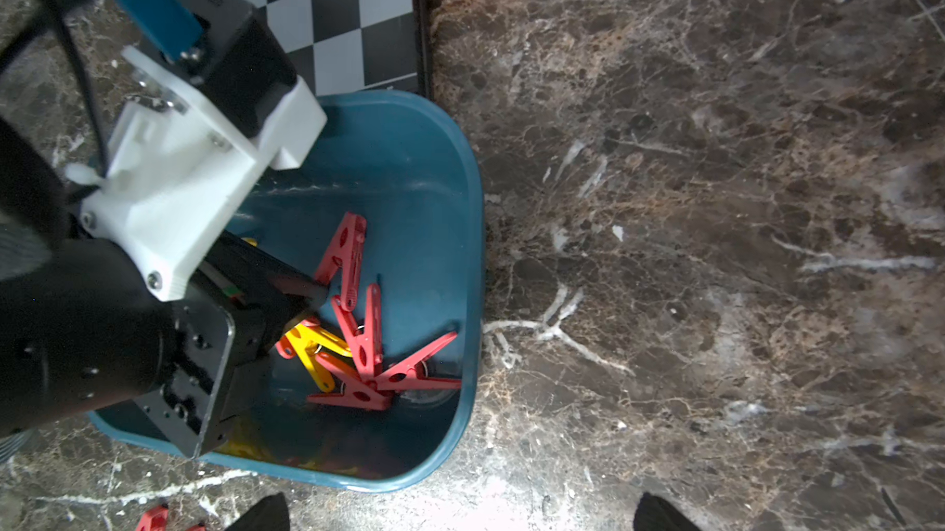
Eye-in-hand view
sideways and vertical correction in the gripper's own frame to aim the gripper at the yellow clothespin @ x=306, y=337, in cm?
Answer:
9.8 cm left, 2.6 cm down
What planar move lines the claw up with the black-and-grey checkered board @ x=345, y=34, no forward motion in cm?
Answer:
6.8 cm left, 13.0 cm up
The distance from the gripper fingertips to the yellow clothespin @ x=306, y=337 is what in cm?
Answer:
16.4 cm
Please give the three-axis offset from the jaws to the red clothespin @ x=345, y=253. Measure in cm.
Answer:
7.3 cm left, 2.0 cm up, 14.7 cm forward
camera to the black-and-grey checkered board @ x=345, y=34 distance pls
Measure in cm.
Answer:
20.2 cm
